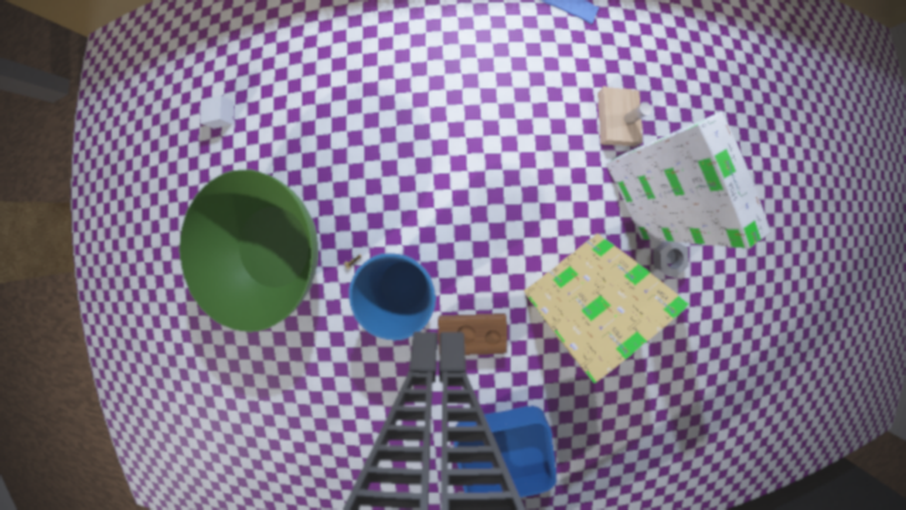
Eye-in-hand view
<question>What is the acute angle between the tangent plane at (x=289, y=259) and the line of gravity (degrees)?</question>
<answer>Around 90°.</answer>
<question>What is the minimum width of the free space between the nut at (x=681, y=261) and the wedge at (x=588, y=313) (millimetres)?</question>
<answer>Around 36 mm.</answer>
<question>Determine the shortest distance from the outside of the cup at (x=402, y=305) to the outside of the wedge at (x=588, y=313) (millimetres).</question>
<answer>Around 104 mm.</answer>
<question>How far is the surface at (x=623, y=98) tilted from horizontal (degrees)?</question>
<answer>Around 0°.</answer>
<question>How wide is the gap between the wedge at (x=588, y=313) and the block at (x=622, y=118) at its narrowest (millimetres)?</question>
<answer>Around 104 mm.</answer>
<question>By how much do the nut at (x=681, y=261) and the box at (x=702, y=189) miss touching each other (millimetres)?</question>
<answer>Around 16 mm.</answer>
